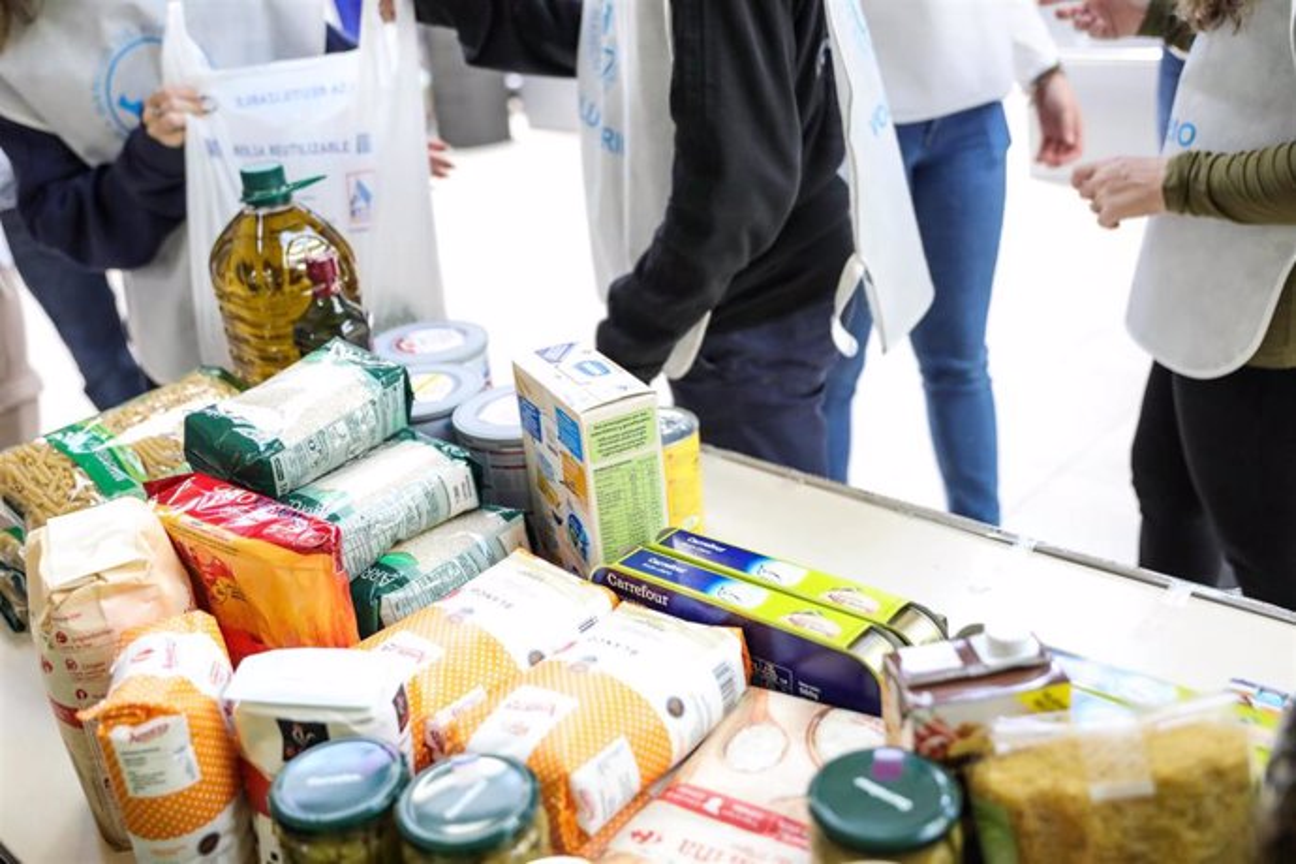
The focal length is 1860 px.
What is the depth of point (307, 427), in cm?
152.5
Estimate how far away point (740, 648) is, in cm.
139.9
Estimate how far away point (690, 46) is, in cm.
174.8
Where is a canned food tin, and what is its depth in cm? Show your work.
Pixel: (682, 466)
Opposite edges: (677, 408), (690, 530)
Size in the image = sqrt((690 - 677)**2 + (530 - 408)**2) = 123 px
True size ~ 10.7 cm
Depth = focal length * true size / size in the image = 1860 * 10.7 / 123 = 161.8 cm
